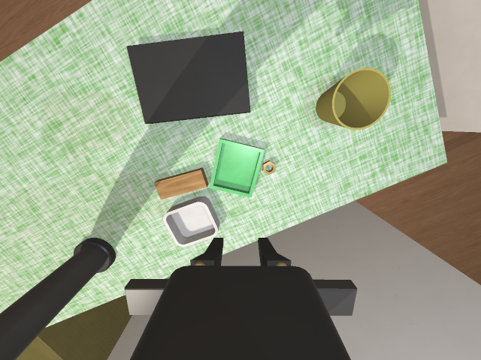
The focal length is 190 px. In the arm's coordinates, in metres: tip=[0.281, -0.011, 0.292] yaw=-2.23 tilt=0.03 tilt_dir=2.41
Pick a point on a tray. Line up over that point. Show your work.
Tray: at (236, 167)
Where the gripper would land: (241, 161)
Error right in the picture: about -0.010 m
Error up in the picture: about -0.013 m
Picture right, in the arm's axes = (cos(yaw), sin(yaw)) = (cos(-2.23), sin(-2.23)) = (-0.612, -0.790)
Picture up, in the arm's axes = (-sin(yaw), cos(yaw)) = (0.790, -0.612)
Move = error right * picture right + error up * picture up = -0.010 * (-0.612, -0.790) + (-0.013) * (0.790, -0.612) = (-0.004, 0.016) m
Goal = tip + move = (0.281, -0.011) + (-0.004, 0.016) = (0.277, 0.005) m
Length of the move = sqrt((-0.004)^2 + 0.016^2) = 0.016 m
Already lined up (within 0.02 m)? 0.016 < 0.02, so yes
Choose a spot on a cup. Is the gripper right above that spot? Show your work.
Cup: at (355, 100)
Where the gripper would land: (241, 161)
Error right in the picture: about 0.208 m
Error up in the picture: about 0.119 m
Picture right, in the arm's axes = (cos(yaw), sin(yaw)) = (cos(-2.23), sin(-2.23)) = (-0.612, -0.790)
Picture up, in the arm's axes = (-sin(yaw), cos(yaw)) = (0.790, -0.612)
Move = error right * picture right + error up * picture up = 0.208 * (-0.612, -0.790) + 0.119 * (0.790, -0.612) = (-0.033, -0.237) m
Goal = tip + move = (0.281, -0.011) + (-0.033, -0.237) = (0.248, -0.248) m
Length of the move = sqrt((-0.033)^2 + (-0.237)^2) = 0.239 m
Lined up (within 0.02 m)? 0.239 >= 0.02, so no
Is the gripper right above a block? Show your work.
Block: at (181, 183)
Where the gripper would land: (241, 161)
Error right in the picture: about -0.125 m
Error up in the picture: about -0.043 m
Picture right, in the arm's axes = (cos(yaw), sin(yaw)) = (cos(-2.23), sin(-2.23)) = (-0.612, -0.790)
Picture up, in the arm's axes = (-sin(yaw), cos(yaw)) = (0.790, -0.612)
Move = error right * picture right + error up * picture up = -0.125 * (-0.612, -0.790) + (-0.043) * (0.790, -0.612) = (0.043, 0.125) m
Goal = tip + move = (0.281, -0.011) + (0.043, 0.125) = (0.324, 0.114) m
Length of the move = sqrt(0.043^2 + 0.125^2) = 0.132 m
Lined up (within 0.02 m)? 0.132 >= 0.02, so no
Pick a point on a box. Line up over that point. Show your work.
Box: at (191, 77)
Where the gripper would land: (241, 161)
Error right in the picture: about -0.089 m
Error up in the picture: about 0.155 m
Picture right, in the arm's axes = (cos(yaw), sin(yaw)) = (cos(-2.23), sin(-2.23)) = (-0.612, -0.790)
Picture up, in the arm's axes = (-sin(yaw), cos(yaw)) = (0.790, -0.612)
Move = error right * picture right + error up * picture up = -0.089 * (-0.612, -0.790) + 0.155 * (0.790, -0.612) = (0.177, -0.025) m
Goal = tip + move = (0.281, -0.011) + (0.177, -0.025) = (0.458, -0.036) m
Length of the move = sqrt(0.177^2 + (-0.025)^2) = 0.179 m
Already lined up (within 0.02 m)? 0.179 >= 0.02, so no
